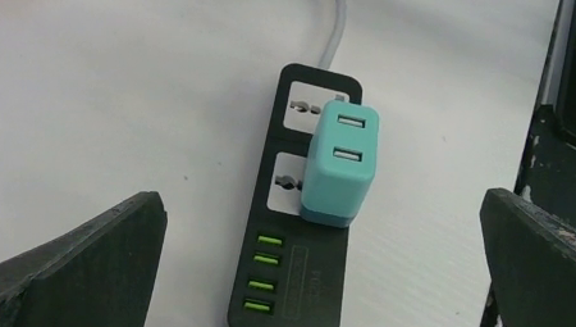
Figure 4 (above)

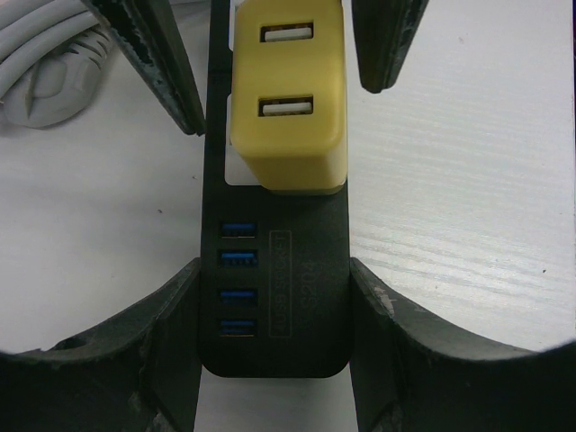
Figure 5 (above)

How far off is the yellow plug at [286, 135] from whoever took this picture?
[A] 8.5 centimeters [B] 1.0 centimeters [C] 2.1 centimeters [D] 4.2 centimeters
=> [A] 8.5 centimeters
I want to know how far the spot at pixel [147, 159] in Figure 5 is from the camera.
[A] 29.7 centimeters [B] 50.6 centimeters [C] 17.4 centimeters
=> [C] 17.4 centimeters
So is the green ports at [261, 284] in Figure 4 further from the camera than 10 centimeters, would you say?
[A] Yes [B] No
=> [A] Yes
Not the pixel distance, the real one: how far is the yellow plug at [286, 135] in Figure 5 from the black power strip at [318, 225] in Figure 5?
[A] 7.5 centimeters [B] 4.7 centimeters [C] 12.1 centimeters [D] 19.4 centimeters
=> [B] 4.7 centimeters
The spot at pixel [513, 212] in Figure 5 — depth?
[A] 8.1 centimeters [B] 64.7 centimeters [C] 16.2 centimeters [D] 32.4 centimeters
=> [C] 16.2 centimeters
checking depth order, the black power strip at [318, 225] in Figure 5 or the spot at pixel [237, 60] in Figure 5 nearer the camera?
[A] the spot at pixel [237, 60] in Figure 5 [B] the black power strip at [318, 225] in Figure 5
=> [A] the spot at pixel [237, 60] in Figure 5
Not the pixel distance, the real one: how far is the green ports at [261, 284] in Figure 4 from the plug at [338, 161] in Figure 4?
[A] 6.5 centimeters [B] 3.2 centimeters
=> [A] 6.5 centimeters
